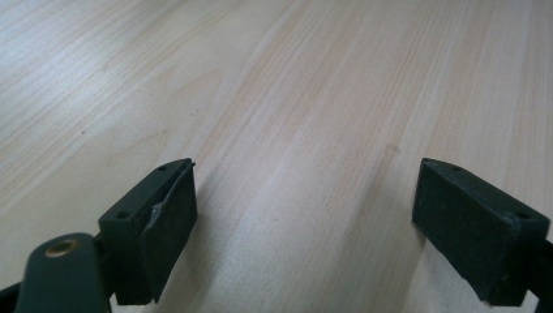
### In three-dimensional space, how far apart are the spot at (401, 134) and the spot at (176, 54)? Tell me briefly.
About 5 inches, straight-line.

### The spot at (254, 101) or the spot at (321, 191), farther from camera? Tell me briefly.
The spot at (254, 101).

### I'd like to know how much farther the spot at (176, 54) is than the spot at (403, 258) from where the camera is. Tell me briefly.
The spot at (176, 54) is farther by 2 inches.

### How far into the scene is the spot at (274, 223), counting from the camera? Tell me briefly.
Close to 4 inches.

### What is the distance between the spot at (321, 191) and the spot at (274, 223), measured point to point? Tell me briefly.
1 inch

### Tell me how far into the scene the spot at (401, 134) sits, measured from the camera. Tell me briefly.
Looks like 5 inches.

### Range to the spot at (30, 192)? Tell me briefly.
About 4 inches from the camera.

